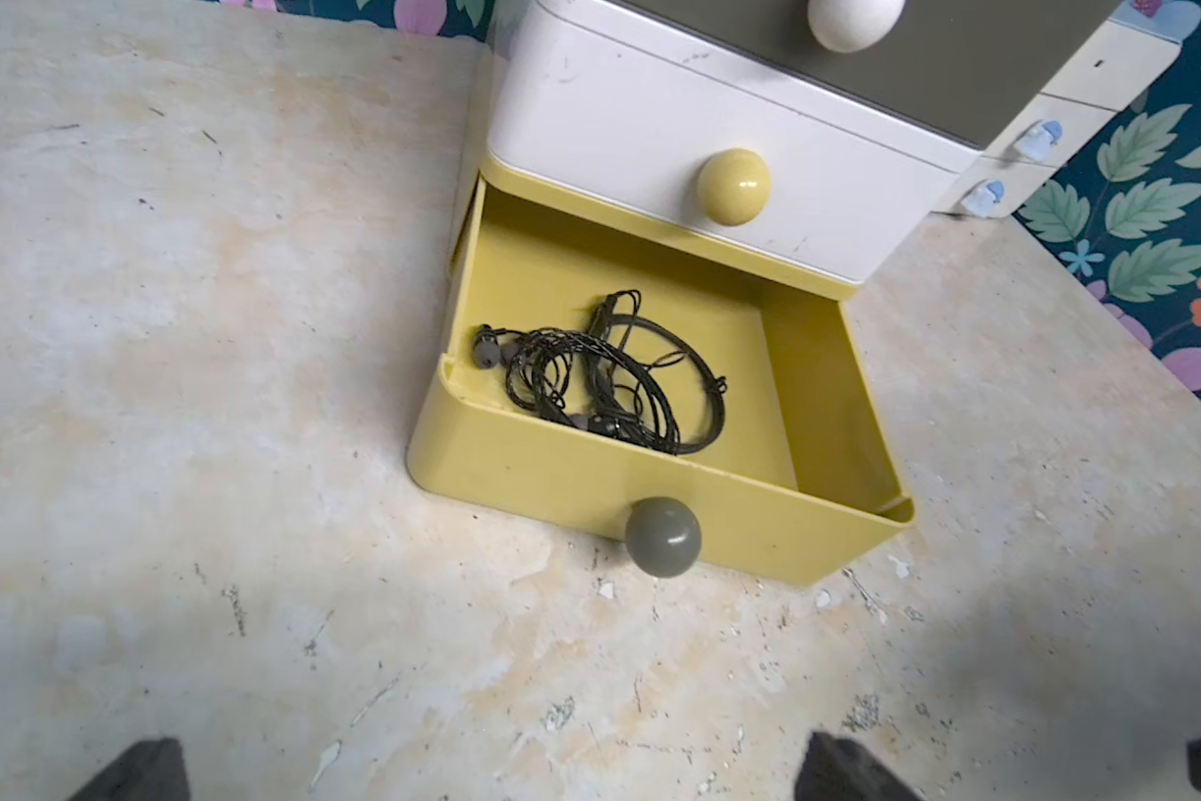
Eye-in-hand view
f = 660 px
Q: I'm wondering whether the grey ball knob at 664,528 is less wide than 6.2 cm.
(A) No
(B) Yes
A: (B) Yes
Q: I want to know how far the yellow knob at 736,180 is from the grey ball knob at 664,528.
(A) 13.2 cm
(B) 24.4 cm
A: (A) 13.2 cm
